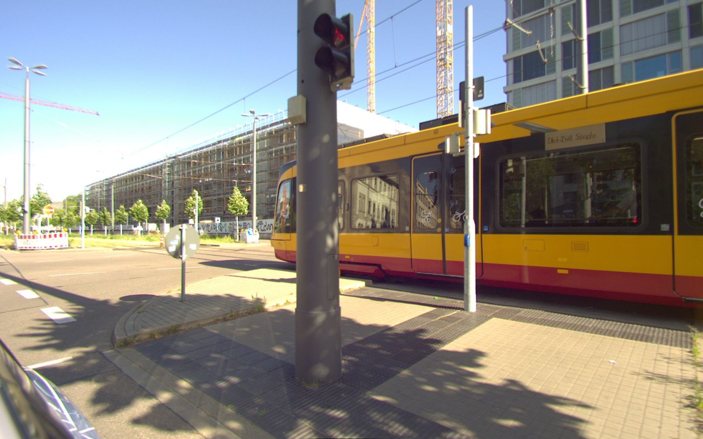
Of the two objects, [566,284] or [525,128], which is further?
[525,128]

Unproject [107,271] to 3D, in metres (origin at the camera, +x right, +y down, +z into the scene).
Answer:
(-8.34, 1.81, 12.78)

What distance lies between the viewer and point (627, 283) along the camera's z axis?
16.5ft

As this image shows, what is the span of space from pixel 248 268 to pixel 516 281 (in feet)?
30.7

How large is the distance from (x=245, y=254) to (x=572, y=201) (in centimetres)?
1862

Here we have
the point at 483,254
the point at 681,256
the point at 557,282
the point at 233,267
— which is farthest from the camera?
the point at 233,267

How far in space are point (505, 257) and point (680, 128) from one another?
2860 millimetres

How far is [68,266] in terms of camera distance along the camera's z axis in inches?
586

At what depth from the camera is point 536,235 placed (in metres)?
5.86

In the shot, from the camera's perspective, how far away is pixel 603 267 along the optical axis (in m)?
5.26

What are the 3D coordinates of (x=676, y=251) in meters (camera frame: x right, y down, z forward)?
(4.24, 0.42, 4.68)

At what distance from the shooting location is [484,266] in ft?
21.1

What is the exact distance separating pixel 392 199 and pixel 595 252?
167 inches

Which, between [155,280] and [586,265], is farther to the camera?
[155,280]

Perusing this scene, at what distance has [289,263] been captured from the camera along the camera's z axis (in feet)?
34.8

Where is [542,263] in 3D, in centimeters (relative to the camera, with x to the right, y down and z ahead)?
(312, 70, 579)

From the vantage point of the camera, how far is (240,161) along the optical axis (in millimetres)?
77271

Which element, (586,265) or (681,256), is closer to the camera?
(681,256)

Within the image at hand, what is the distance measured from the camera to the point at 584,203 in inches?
212

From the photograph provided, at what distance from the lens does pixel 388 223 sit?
8337mm

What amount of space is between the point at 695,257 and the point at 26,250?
32345 millimetres

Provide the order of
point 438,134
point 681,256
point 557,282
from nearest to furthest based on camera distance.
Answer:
1. point 681,256
2. point 557,282
3. point 438,134

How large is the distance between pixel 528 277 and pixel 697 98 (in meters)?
3.13
